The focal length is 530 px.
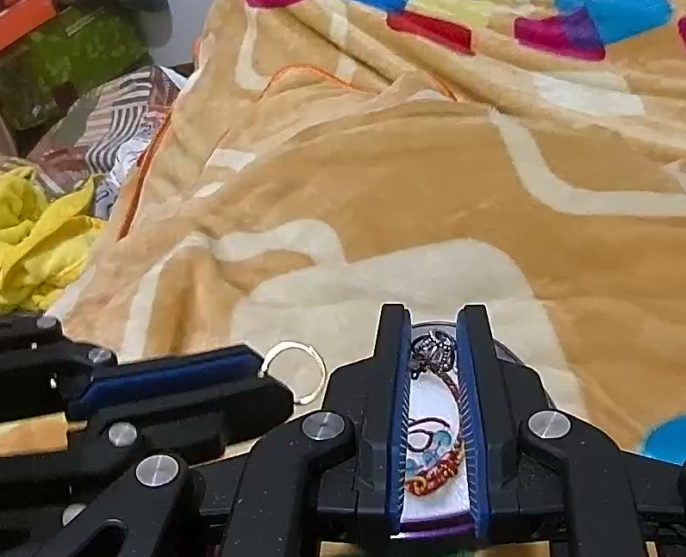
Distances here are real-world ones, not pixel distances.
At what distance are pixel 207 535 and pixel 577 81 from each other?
22.79 inches

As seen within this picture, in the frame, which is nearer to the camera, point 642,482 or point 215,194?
point 642,482

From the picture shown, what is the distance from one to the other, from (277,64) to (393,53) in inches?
5.45

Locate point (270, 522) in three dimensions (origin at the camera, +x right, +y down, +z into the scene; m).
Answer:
(-0.011, 0.033, 0.066)

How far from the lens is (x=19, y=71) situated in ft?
4.516

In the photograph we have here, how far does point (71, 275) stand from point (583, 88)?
609 millimetres

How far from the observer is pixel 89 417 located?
0.126m

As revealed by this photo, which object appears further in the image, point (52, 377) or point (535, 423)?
point (52, 377)

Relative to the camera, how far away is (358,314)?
289 millimetres

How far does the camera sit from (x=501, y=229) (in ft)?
0.933

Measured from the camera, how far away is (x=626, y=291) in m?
0.242

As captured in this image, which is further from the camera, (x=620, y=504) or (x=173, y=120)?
(x=173, y=120)

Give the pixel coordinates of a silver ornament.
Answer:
(434, 350)

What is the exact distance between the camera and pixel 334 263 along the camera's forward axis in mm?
311

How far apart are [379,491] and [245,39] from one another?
2.107 feet

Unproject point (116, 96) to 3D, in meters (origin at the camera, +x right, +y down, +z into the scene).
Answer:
(-0.520, -0.381, 1.070)

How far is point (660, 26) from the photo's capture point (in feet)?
1.597

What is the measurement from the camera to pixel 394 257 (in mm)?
297

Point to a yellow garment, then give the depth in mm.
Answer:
(2,243), 599 mm
